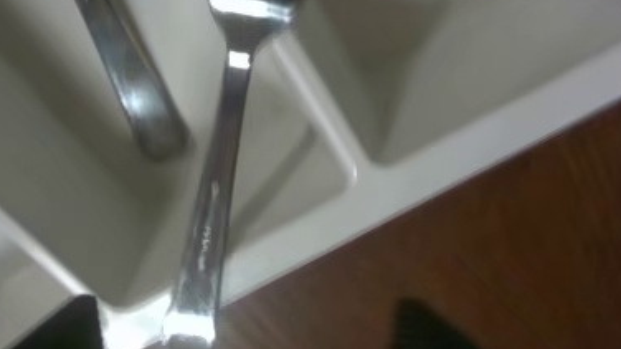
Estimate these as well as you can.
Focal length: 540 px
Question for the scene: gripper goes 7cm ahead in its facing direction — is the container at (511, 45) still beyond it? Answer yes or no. Yes.
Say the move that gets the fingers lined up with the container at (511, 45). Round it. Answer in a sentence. Slide 9cm to the right and 2cm up.
